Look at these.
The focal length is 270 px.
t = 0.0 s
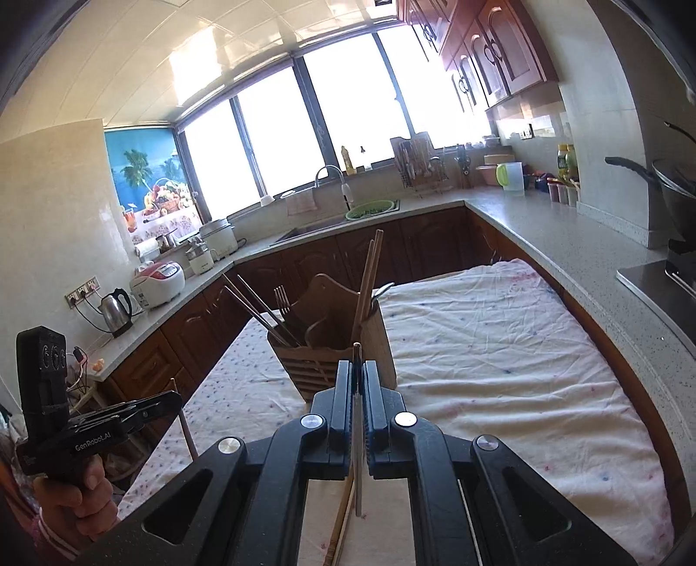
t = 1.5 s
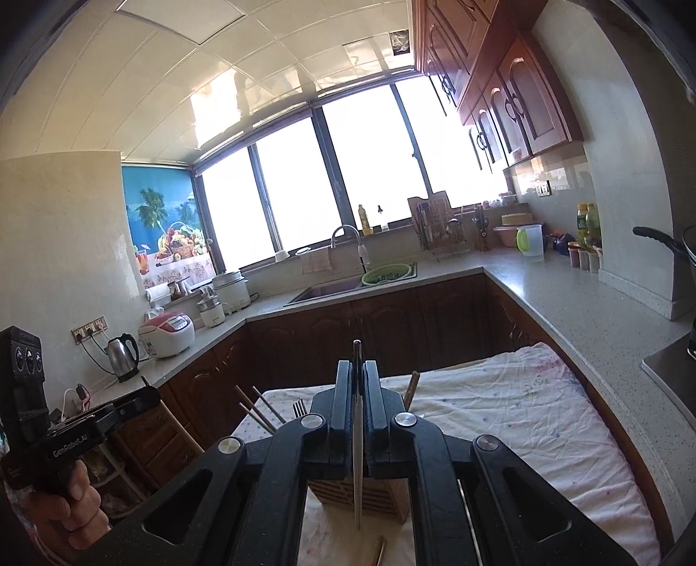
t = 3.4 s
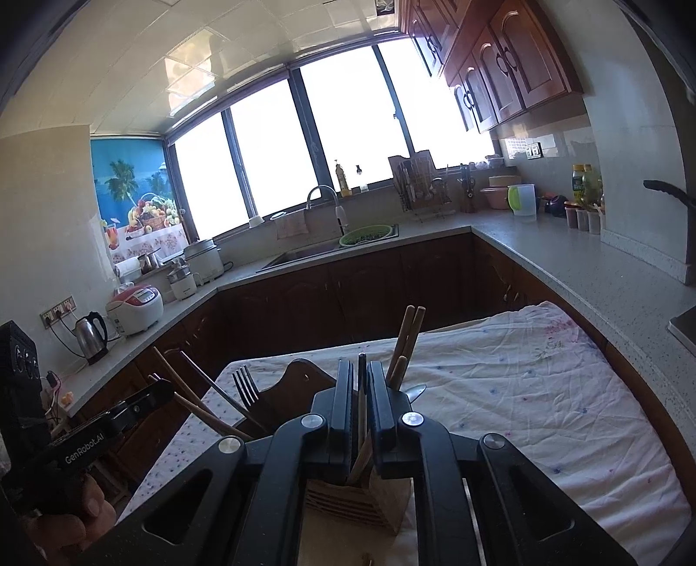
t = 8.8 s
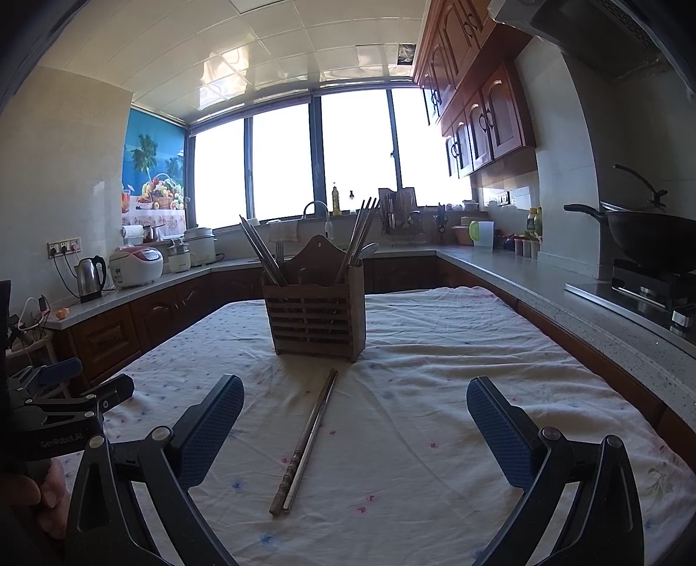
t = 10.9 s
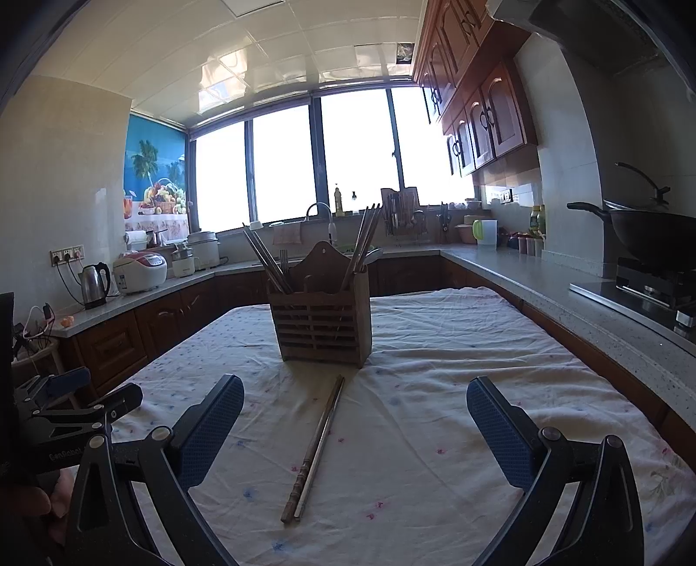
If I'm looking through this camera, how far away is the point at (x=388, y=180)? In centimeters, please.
205

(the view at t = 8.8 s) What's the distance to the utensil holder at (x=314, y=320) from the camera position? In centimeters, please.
39

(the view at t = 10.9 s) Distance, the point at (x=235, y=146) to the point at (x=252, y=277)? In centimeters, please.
149

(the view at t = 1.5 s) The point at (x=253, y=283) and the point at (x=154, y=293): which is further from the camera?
point at (x=253, y=283)

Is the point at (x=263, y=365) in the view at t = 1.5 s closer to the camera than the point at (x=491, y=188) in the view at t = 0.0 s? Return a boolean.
false

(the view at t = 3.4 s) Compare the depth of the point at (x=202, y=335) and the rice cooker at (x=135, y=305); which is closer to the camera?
rice cooker at (x=135, y=305)

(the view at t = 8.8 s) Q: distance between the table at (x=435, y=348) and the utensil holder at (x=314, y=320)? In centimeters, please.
19

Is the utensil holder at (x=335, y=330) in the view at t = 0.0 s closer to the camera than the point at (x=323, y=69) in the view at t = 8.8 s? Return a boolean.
true

